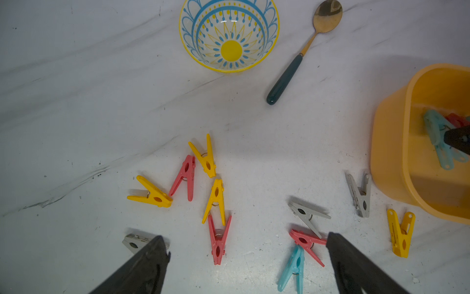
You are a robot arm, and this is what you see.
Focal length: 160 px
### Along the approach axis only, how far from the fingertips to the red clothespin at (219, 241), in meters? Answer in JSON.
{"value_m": 0.072}

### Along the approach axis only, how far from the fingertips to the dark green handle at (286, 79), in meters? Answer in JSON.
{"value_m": 0.188}

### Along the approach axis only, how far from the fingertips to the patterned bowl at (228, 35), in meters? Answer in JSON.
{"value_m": 0.223}

